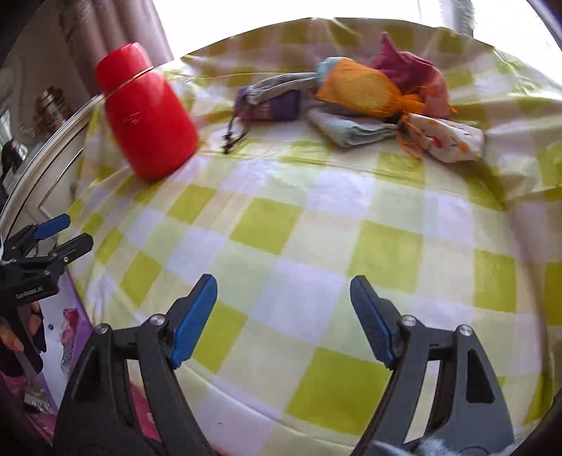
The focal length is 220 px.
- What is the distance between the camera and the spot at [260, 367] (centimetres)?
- 12.7 centimeters
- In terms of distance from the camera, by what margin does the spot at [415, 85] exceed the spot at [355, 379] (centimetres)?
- 12.3 centimeters
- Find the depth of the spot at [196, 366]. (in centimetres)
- 13.2 centimeters
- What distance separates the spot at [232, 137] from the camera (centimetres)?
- 33.1 centimeters
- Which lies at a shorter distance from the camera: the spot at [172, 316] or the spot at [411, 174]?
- the spot at [172, 316]
